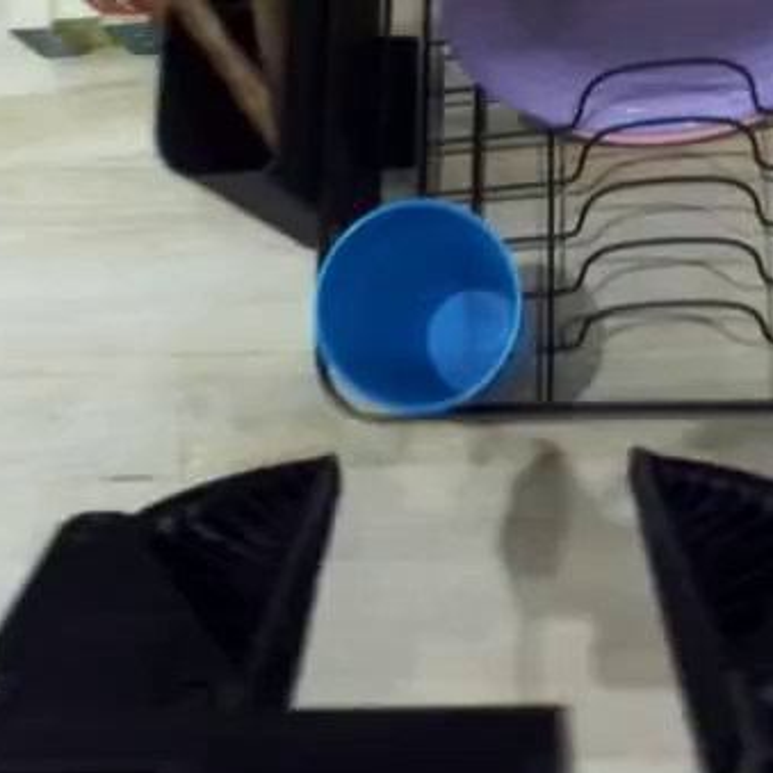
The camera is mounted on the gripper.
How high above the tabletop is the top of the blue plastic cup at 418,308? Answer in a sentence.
It reaches 116 mm.

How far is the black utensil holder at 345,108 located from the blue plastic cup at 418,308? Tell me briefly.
approx 91 mm

